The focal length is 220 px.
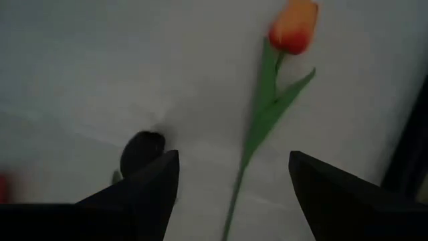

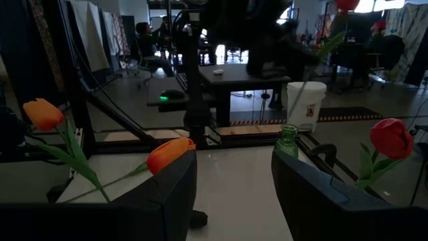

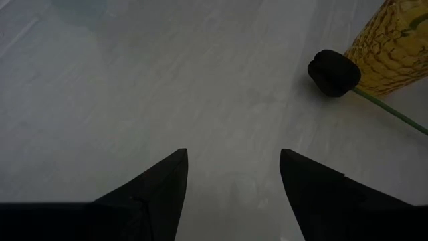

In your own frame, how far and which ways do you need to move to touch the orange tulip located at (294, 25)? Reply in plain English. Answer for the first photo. 5.1 cm right, 6.7 cm up and 9.0 cm forward in the gripper frame.
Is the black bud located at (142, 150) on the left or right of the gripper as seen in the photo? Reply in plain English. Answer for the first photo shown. Left, I think.
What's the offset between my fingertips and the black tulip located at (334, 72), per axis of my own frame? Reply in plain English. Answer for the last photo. 9.2 cm right, 3.3 cm up and 9.4 cm forward.
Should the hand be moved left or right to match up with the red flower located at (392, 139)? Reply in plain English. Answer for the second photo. Right, that's it.
